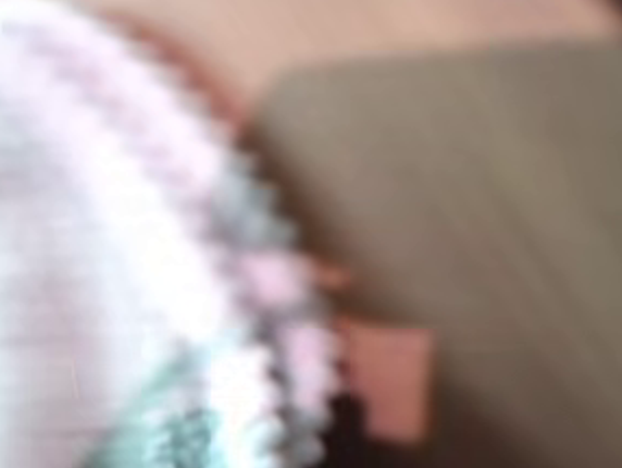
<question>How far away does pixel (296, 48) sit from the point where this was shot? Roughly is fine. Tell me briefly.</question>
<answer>The estimated depth of pixel (296, 48) from the camera is 14 cm.</answer>
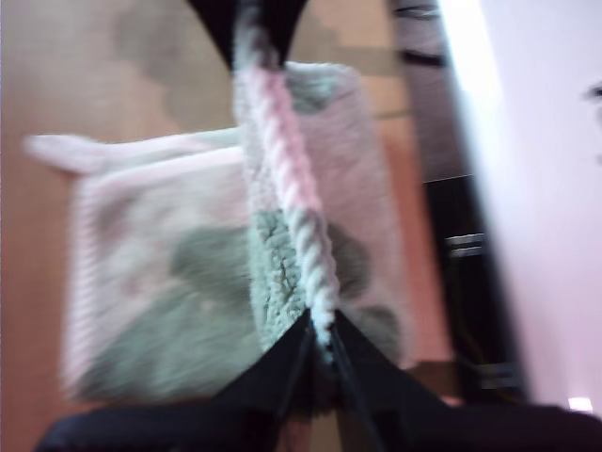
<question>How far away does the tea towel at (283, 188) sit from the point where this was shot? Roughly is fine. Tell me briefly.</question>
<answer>The estimated depth of the tea towel at (283, 188) from the camera is 13 cm.</answer>
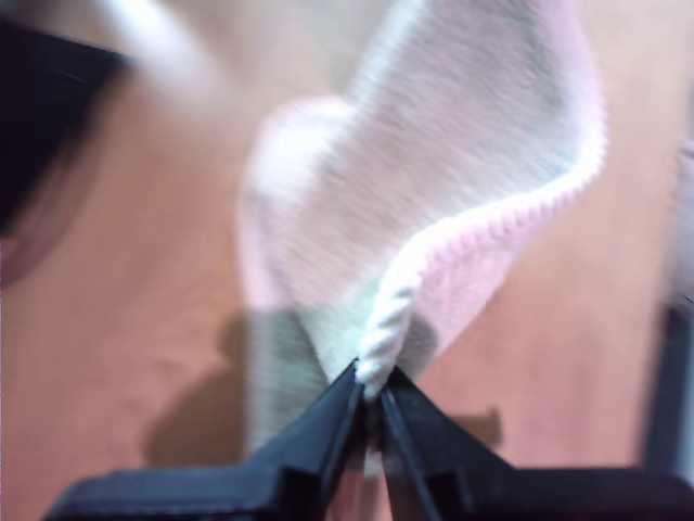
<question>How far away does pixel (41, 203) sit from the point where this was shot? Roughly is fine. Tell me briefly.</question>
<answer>The estimated depth of pixel (41, 203) from the camera is 38 cm.</answer>
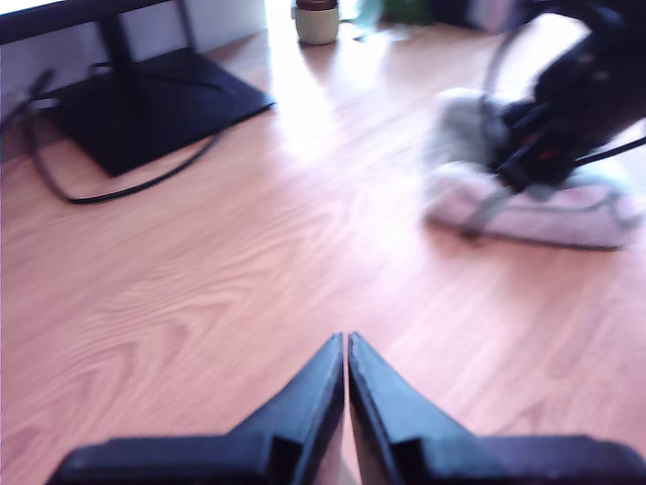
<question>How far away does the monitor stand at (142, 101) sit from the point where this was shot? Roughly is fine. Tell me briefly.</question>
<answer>The estimated depth of the monitor stand at (142, 101) from the camera is 45 cm.</answer>
